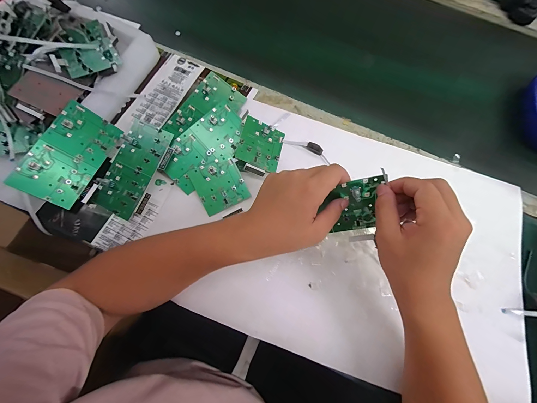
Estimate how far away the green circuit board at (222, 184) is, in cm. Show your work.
Edges: (206, 162), (229, 208)
Physical size: about 8.2 cm
Apparent size = sqrt((229 - 206)^2 + (208 - 162)^2) = 51 px
Focal length: about 240 px
Depth = focal length * physical size / apparent size = 240 * 8.2 / 51 = 38.6 cm
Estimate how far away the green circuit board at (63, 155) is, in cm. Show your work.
Edges: (99, 116), (35, 197)
Physical size: about 15.9 cm
Apparent size = sqrt((99 - 35)^2 + (197 - 116)^2) = 103 px
Depth = focal length * physical size / apparent size = 240 * 15.9 / 103 = 37.0 cm
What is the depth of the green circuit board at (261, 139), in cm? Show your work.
Edges: (288, 114), (240, 169)
Physical size: about 12.4 cm
Apparent size = sqrt((288 - 240)^2 + (169 - 114)^2) = 73 px
Depth = focal length * physical size / apparent size = 240 * 12.4 / 73 = 40.8 cm
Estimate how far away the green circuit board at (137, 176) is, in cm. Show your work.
Edges: (154, 127), (109, 211)
Physical size: about 15.2 cm
Apparent size = sqrt((154 - 109)^2 + (211 - 127)^2) = 95 px
Depth = focal length * physical size / apparent size = 240 * 15.2 / 95 = 38.4 cm
